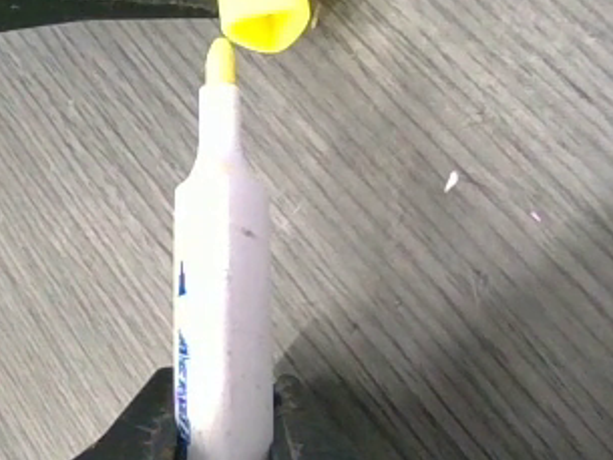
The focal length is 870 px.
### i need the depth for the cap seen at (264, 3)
About 0.126 meters.

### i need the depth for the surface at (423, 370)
About 0.132 meters.

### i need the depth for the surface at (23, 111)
About 0.193 meters.

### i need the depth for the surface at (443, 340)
About 0.129 meters.

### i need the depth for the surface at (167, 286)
About 0.167 meters.

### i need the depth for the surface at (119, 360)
About 0.179 meters.

